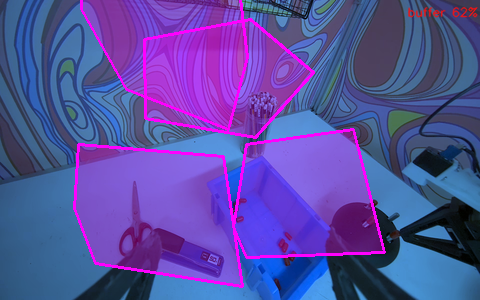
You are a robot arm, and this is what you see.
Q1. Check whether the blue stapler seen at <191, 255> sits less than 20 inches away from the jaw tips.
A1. Yes

